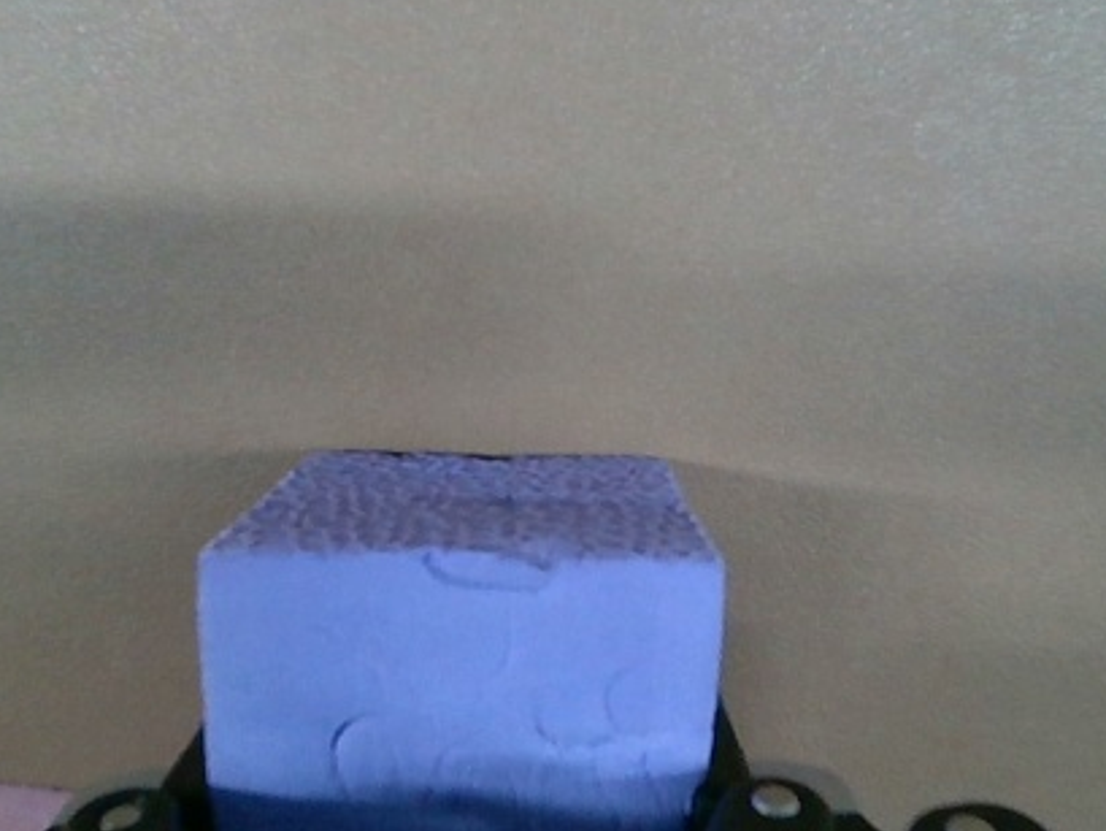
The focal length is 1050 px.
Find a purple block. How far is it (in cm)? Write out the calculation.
Location: (463, 648)
Edges: (206, 706), (712, 706)
Apparent span = 712 − 206 = 506 px
Physical span ≈ 5.5 cm
Distance = focal length × physical span ÷ apparent span = 1050 × 5.5 ÷ 506 = 11.4 cm
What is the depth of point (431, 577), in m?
0.112
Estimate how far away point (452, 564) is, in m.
0.112
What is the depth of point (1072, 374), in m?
0.166
